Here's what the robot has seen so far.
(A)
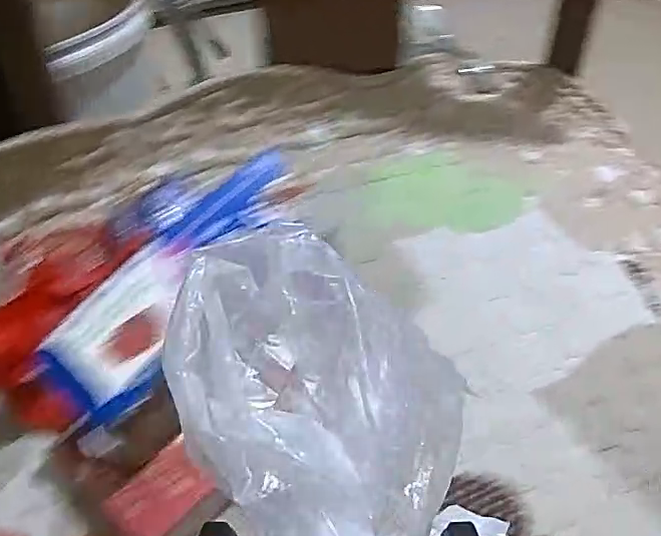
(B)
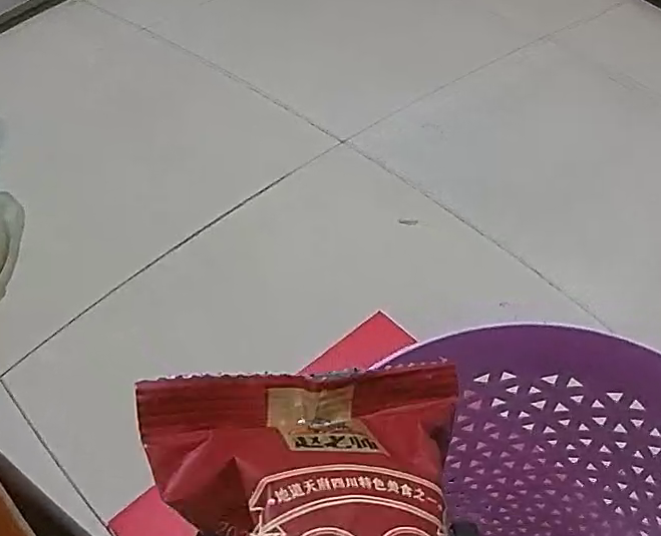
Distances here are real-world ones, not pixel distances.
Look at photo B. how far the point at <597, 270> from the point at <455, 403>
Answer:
31.1 in
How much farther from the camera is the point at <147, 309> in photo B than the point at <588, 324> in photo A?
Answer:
19.3 in
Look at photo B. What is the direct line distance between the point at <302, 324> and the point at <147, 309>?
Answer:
8.0 in
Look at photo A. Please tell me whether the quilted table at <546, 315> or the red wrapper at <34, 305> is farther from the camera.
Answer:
the quilted table
